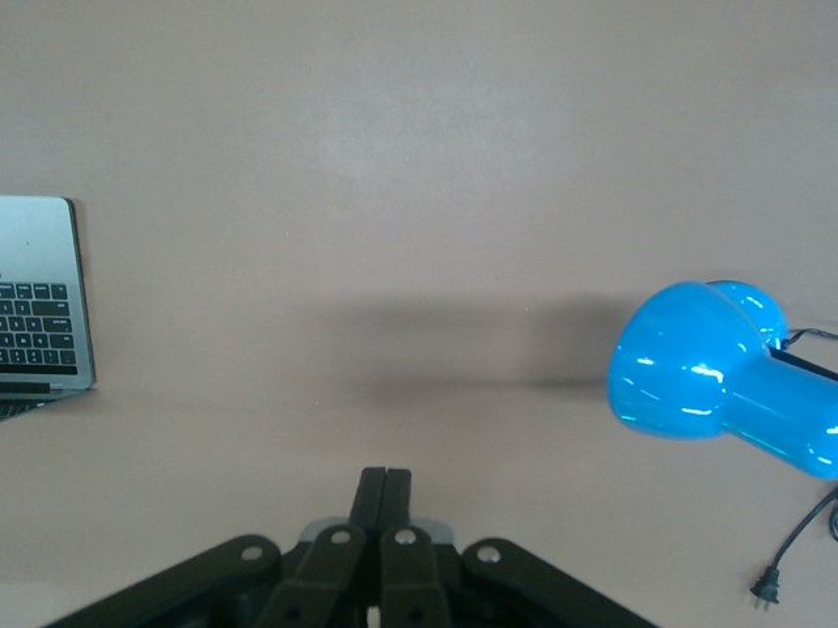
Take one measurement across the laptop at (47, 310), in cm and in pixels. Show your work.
True size ≈ 23.0 cm
Opposite edges: (47, 198), (47, 403)
Size in the image = 403 - 198 = 205 px
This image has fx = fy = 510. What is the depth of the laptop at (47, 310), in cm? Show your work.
Depth = focal length × true size / size in the image = 510 × 23.0 / 205 = 57.2 cm
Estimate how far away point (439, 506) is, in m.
0.60
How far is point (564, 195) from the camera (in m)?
0.53
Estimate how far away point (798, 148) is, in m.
0.51
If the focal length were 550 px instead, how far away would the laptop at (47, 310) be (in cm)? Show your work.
Depth = focal length × true size / size in the image = 550 × 23.0 / 205 = 61.7 cm
